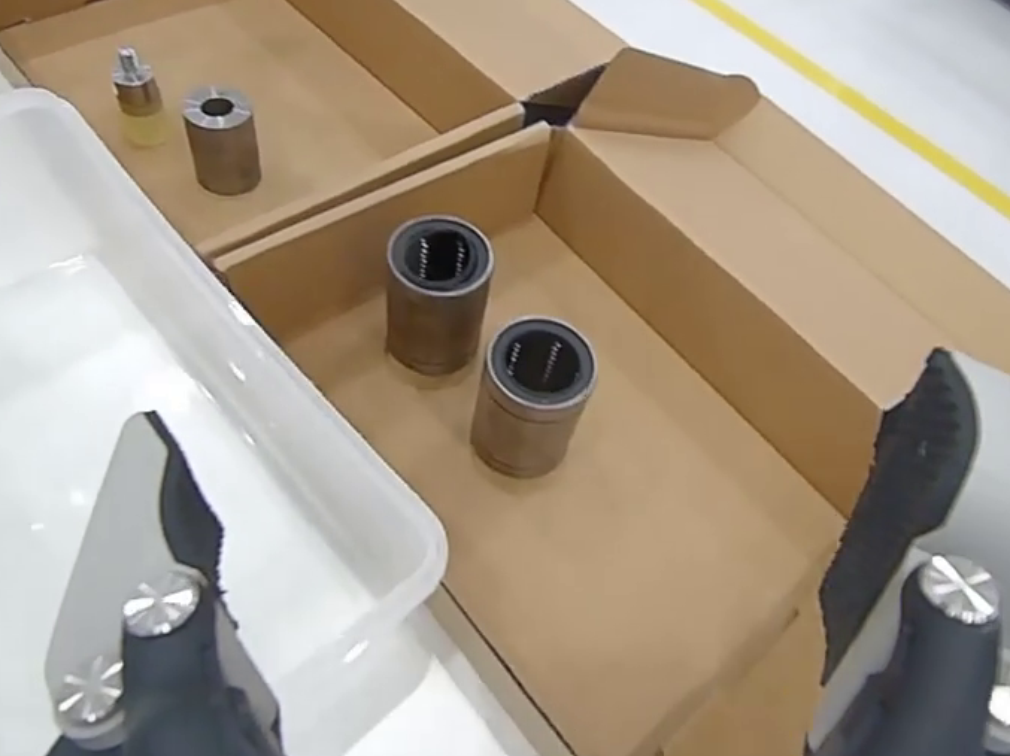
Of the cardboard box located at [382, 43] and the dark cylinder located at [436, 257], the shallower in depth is the dark cylinder.
